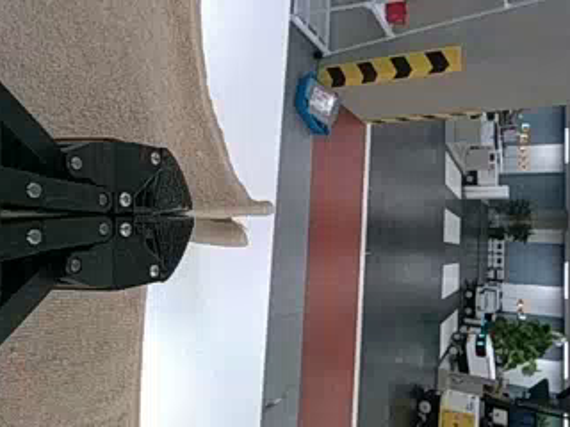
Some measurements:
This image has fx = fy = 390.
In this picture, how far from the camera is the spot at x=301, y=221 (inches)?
roughly 87.9 in

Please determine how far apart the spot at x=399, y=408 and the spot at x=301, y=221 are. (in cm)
roughly 300.3 cm

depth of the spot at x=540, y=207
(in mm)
roughly 12003 mm

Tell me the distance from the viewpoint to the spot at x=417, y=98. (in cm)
roughly 231.6 cm

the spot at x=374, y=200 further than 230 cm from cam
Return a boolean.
true

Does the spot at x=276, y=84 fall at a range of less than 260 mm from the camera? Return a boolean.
false

